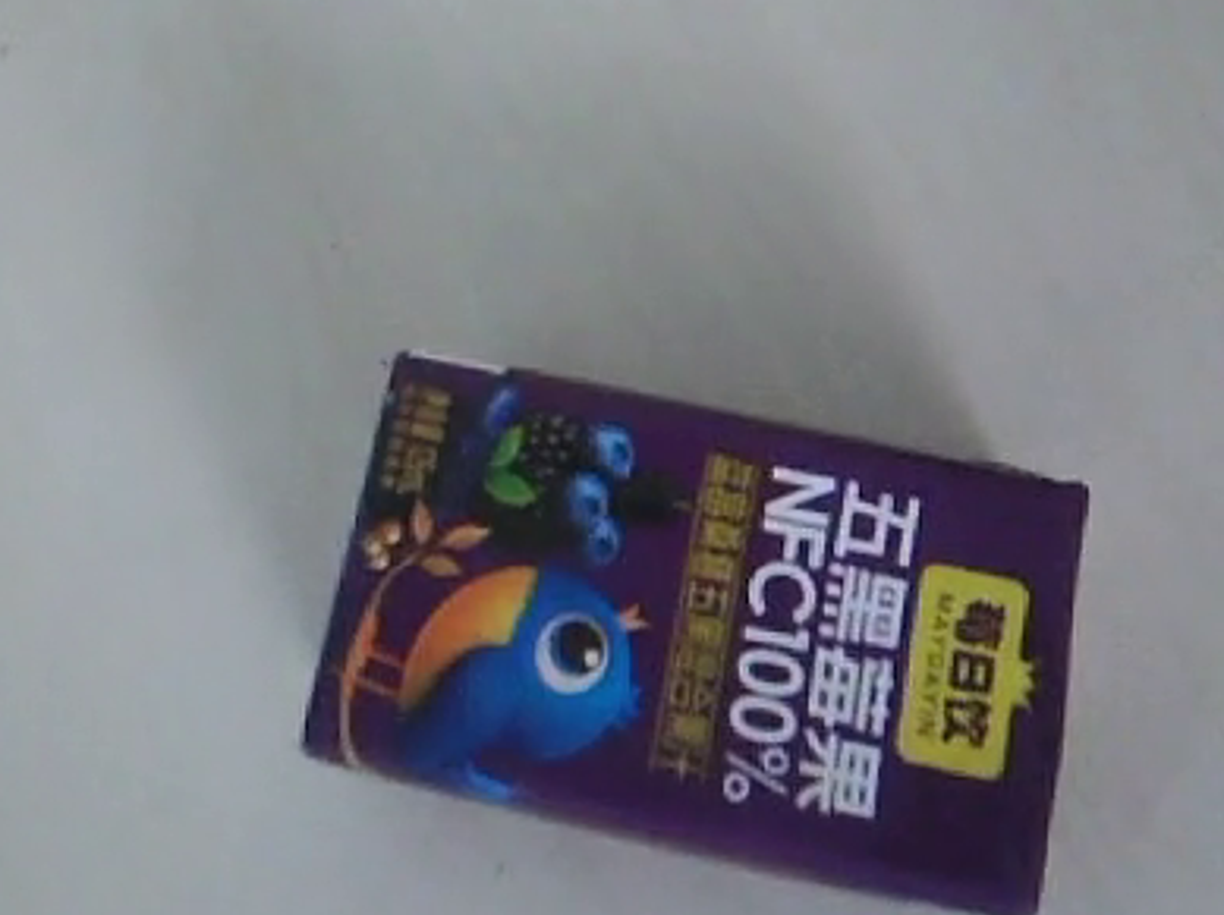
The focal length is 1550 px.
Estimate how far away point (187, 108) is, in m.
0.23
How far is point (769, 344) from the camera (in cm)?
22.2
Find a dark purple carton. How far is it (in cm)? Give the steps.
Pixel: (753, 643)
Endpoints: (348, 559), (1060, 704)
Apparent size = √((1060 − 348)² + (704 − 559)²) = 727 px
Physical size ≈ 8.5 cm
Distance = focal length × physical size ÷ apparent size = 1550 × 8.5 ÷ 727 = 18.1 cm
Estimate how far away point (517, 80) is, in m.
0.23
